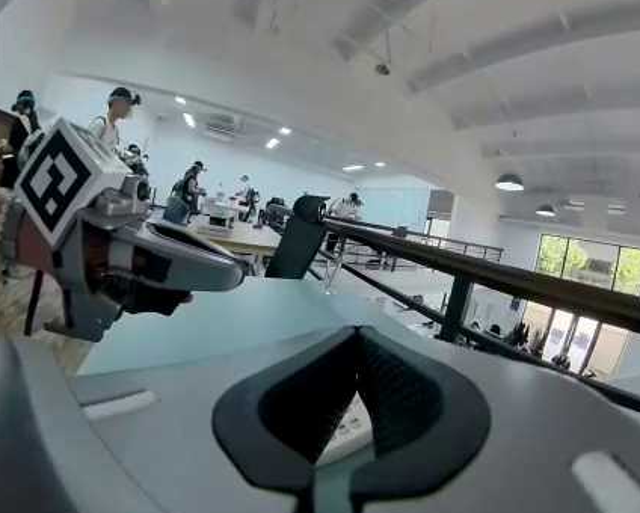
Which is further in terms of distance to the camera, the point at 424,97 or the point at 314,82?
the point at 424,97

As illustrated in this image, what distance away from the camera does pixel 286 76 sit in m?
2.70

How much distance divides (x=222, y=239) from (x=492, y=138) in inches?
220.58

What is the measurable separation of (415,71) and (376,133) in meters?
1.33

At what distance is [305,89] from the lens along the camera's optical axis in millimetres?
2867

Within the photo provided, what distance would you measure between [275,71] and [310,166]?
3.28 m

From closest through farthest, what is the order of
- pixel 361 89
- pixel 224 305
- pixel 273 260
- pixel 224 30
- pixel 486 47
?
1. pixel 224 305
2. pixel 273 260
3. pixel 486 47
4. pixel 224 30
5. pixel 361 89

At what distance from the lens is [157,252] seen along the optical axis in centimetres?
14.4

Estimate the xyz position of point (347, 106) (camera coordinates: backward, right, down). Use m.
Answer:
(-3.160, 0.397, -2.434)

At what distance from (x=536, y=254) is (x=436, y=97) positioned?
5.41 m

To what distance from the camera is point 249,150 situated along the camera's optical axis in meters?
5.68

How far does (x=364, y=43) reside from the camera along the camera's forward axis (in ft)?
7.39

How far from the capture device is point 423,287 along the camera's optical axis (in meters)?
4.96

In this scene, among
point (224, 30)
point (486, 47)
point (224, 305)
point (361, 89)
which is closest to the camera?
point (224, 305)

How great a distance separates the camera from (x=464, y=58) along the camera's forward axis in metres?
2.12

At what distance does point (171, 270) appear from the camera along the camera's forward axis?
0.15m

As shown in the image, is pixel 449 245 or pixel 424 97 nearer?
pixel 424 97

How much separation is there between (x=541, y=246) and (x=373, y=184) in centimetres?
548.9

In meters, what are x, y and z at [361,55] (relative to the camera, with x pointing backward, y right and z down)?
(-2.597, 0.541, -3.067)

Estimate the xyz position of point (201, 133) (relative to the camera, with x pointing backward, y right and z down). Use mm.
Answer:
(-5628, -3506, -3344)

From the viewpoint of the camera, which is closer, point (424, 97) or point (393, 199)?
point (424, 97)

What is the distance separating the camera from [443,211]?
16.912 feet

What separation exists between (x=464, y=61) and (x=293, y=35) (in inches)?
103.67
